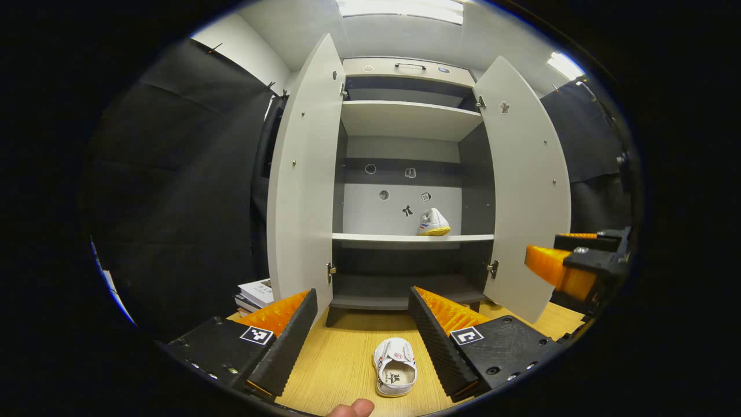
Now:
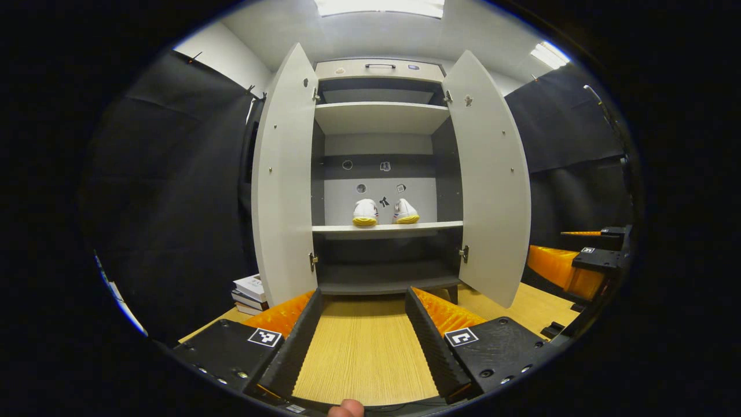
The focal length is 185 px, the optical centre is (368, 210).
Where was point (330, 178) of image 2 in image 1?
[352, 181]
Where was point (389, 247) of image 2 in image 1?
[410, 259]
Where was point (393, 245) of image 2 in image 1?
[414, 258]
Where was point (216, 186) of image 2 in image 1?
[226, 182]
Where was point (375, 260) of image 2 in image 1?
[394, 273]
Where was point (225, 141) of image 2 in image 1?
[240, 136]
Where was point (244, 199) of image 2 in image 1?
[257, 198]
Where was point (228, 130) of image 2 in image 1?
[244, 125]
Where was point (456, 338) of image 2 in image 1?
on the gripper
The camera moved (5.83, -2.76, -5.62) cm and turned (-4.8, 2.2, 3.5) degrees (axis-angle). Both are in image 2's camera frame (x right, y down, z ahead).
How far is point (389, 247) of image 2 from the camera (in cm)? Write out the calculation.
Same point in image 1: (410, 259)
Lens distortion: too large to triangulate
Depth by eye ≈ 77.3 cm
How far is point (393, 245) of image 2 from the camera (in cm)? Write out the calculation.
Same point in image 1: (414, 258)
Lens distortion: too large to triangulate
Depth by eye ≈ 77.4 cm
